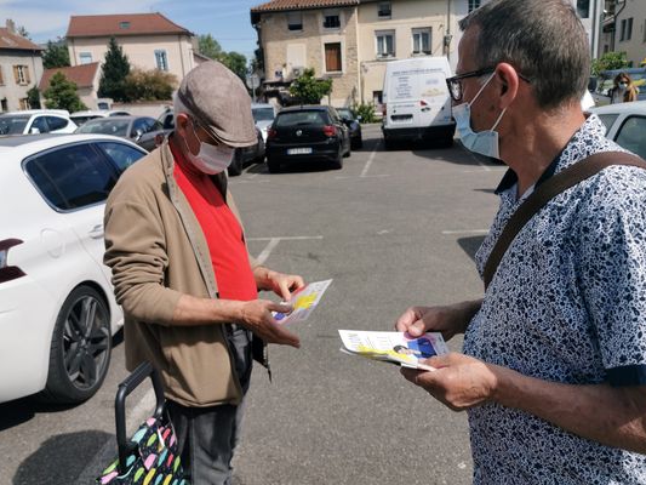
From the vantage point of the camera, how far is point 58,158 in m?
4.09

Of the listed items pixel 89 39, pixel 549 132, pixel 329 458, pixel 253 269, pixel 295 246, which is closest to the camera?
pixel 549 132

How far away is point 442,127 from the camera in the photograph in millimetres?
16949

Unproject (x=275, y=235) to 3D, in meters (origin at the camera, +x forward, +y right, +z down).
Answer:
(8.01, -0.67, -0.09)

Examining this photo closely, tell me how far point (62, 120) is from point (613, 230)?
17.8 m

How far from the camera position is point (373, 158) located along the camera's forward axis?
55.1 feet

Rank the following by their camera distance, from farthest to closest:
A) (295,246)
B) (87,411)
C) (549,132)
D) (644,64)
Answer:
(644,64), (295,246), (87,411), (549,132)

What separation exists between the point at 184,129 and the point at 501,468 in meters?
1.49

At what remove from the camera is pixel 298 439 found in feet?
10.5

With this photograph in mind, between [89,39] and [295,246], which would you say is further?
[89,39]

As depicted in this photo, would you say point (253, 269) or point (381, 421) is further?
point (381, 421)

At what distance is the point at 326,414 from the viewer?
344 cm

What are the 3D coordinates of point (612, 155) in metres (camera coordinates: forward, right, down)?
(1.19, 0.61, -0.18)

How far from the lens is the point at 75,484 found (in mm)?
2878

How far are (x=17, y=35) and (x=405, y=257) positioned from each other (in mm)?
65046

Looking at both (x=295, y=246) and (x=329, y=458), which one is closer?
(x=329, y=458)

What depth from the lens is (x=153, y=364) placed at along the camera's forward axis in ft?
6.57

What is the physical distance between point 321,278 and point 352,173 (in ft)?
26.8

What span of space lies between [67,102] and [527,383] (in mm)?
51900

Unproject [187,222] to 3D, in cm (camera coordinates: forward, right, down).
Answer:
(192, -46, -7)

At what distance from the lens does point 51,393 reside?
11.3 ft

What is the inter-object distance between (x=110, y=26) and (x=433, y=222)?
6386 cm

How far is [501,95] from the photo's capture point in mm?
1323
